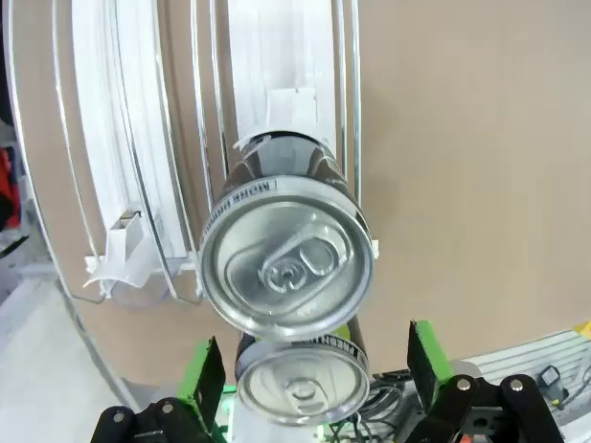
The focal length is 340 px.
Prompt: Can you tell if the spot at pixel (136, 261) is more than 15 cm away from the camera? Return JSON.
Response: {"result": true}

